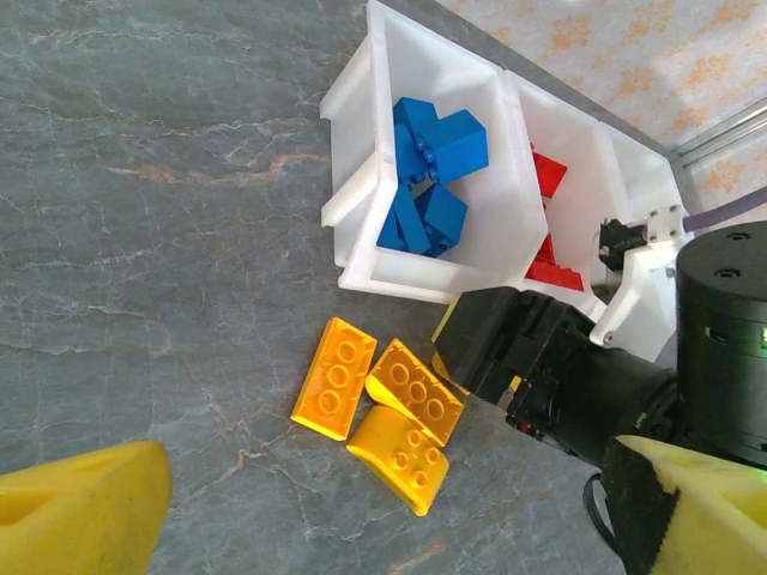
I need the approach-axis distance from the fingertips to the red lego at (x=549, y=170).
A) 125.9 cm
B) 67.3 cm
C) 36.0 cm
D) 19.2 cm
C)
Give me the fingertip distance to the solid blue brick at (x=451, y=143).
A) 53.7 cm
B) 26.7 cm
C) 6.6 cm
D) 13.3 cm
B)
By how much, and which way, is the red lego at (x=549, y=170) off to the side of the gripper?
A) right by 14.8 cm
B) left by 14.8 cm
A)
